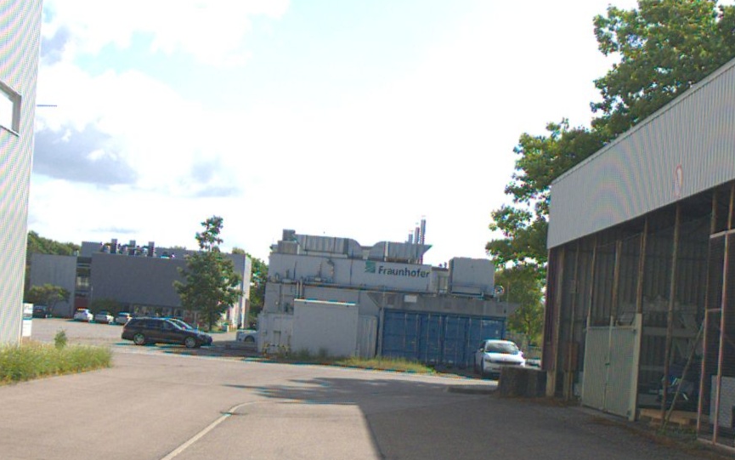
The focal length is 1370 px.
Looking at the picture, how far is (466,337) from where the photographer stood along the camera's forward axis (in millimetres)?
66041

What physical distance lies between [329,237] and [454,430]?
165ft

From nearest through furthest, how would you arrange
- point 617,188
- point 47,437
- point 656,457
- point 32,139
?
point 47,437, point 656,457, point 617,188, point 32,139

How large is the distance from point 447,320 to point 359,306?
23.5ft

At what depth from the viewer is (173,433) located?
19164 millimetres

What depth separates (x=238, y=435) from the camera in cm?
1979

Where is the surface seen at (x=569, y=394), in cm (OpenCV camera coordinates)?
(514, 397, 3475)

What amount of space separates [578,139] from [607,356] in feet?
49.8

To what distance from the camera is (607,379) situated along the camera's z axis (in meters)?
30.0

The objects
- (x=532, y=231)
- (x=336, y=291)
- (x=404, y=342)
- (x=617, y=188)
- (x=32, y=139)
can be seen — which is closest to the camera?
(x=617, y=188)

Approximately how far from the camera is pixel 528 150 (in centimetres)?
4801

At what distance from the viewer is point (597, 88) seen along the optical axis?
42560mm

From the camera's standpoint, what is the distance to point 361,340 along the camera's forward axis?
6827 cm

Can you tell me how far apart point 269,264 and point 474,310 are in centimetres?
1224

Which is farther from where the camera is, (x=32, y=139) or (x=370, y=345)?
(x=370, y=345)

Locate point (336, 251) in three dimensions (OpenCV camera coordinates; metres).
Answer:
(-1.64, 1.08, 72.70)

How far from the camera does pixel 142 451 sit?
16.0 m

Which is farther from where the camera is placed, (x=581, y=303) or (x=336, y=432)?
(x=581, y=303)

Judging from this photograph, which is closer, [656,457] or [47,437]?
[47,437]

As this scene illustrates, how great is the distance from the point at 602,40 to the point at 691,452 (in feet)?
99.6

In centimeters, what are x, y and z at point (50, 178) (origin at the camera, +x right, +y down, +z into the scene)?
(-934, -141, 4047)

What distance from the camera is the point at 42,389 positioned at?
25.8 m

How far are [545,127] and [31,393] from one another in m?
28.9
